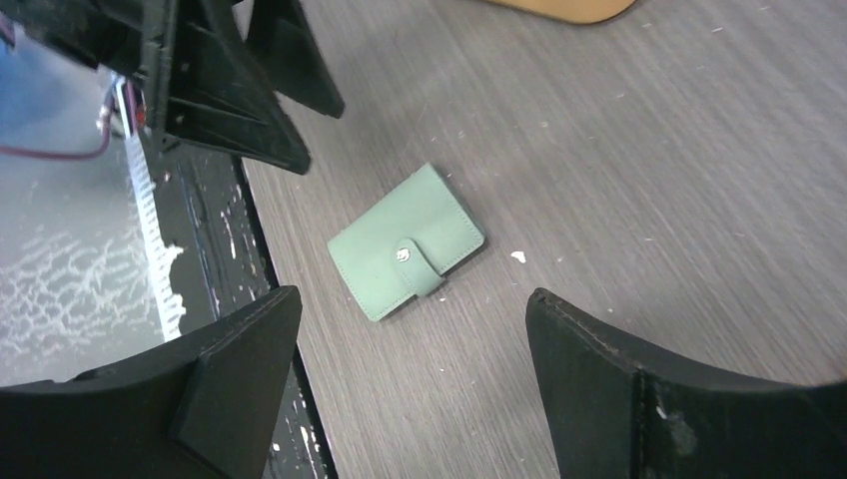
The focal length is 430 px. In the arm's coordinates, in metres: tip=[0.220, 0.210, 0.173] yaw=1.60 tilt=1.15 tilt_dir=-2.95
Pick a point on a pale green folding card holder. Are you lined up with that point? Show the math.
Pale green folding card holder: pixel (396, 251)
Going straight down, the gripper lands at: (492, 326)
Error right in the image ≈ -0.063 m
Error up in the image ≈ 0.053 m
Image right, in the arm's axes = (cos(yaw), sin(yaw)) = (cos(1.60), sin(1.60)) = (-0.029, 1.000)
Image up, in the arm's axes = (-sin(yaw), cos(yaw)) = (-1.000, -0.029)
Move = error right × image right + error up × image up = -0.063 × (-0.029, 1.000) + 0.053 × (-1.000, -0.029) = (-0.051, -0.065) m
Goal = tip + move = (0.220, 0.210) + (-0.051, -0.065) = (0.169, 0.145) m
Length of the move = √((-0.051)² + (-0.065)²) = 0.083 m
Lined up (within 0.02 m)? 0.083 ≥ 0.02, so no
